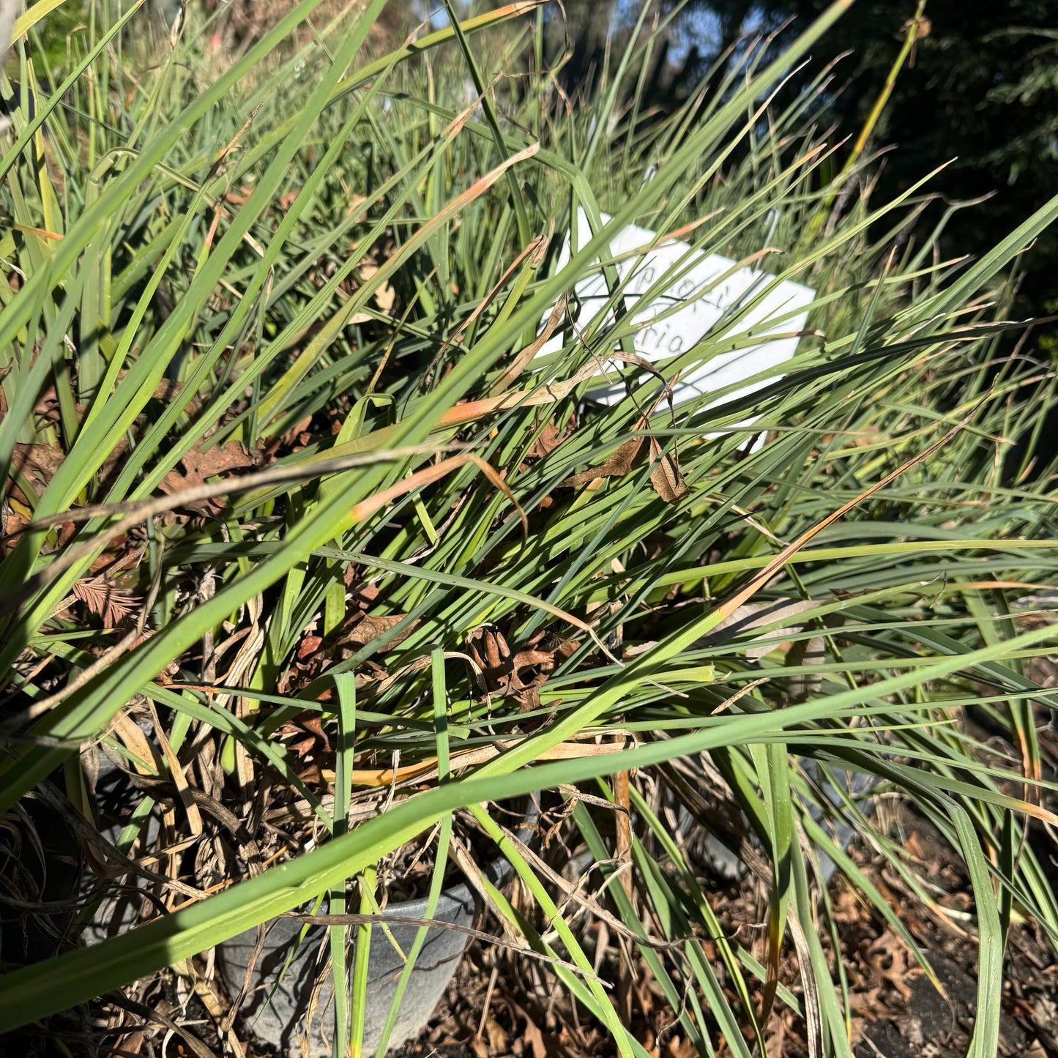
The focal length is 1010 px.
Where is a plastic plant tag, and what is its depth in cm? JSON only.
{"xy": [693, 316], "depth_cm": 51.3}
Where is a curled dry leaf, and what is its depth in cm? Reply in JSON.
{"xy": [207, 470], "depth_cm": 36.2}
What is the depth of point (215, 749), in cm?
37.0
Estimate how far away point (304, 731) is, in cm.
36.9
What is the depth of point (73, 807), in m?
0.324
